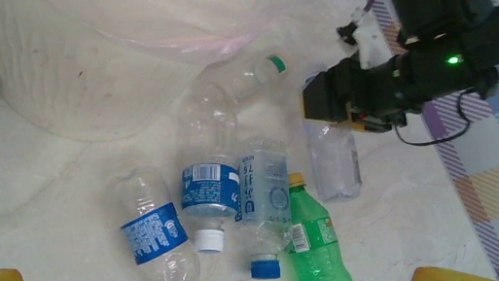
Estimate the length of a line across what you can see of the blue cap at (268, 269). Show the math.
True span ~ 3.1 cm
Edge pixels: (251, 269), (279, 269)
Span in pixels = 279 - 251 = 28 px
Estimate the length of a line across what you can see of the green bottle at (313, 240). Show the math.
True span ~ 5.7 cm
Edge pixels: (288, 250), (335, 233)
Span in pixels = sqrt((335 - 288)**2 + (250 - 233)**2) = 50 px
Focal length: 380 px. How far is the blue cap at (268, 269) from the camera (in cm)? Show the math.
Depth = focal length * true span / span in pixels = 380 * 3.1 / 28 = 42.1 cm
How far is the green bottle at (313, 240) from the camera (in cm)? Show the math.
Depth = focal length * true span / span in pixels = 380 * 5.7 / 50 = 43.3 cm
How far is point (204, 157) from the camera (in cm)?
45.6
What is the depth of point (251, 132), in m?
0.524
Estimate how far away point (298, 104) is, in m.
0.583
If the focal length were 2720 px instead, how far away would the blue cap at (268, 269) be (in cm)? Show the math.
Depth = focal length * true span / span in pixels = 2720 * 3.1 / 28 = 301.1 cm
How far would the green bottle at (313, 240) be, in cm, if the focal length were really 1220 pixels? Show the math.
Depth = focal length * true span / span in pixels = 1220 * 5.7 / 50 = 139.1 cm
